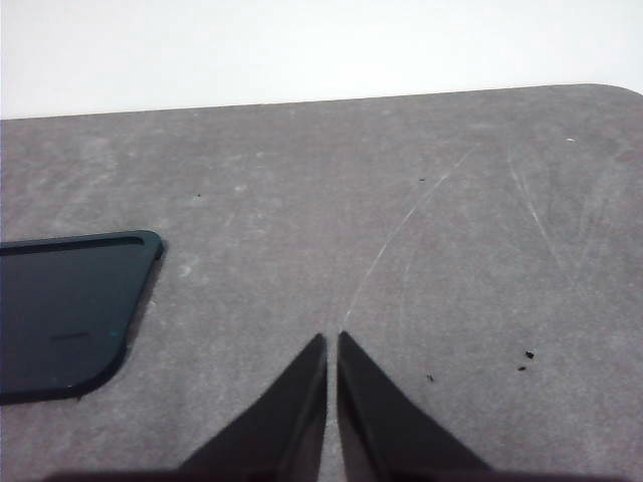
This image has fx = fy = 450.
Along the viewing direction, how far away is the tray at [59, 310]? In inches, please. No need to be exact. The tray at [59, 310] sits about 12 inches away.
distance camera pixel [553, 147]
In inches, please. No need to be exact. About 20 inches.
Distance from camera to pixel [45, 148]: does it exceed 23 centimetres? yes
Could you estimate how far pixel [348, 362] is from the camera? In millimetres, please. Looks like 102 millimetres.
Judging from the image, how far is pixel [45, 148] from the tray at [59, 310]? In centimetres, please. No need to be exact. About 35 centimetres, straight-line.
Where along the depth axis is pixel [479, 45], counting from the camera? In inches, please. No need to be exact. 26 inches, roughly.
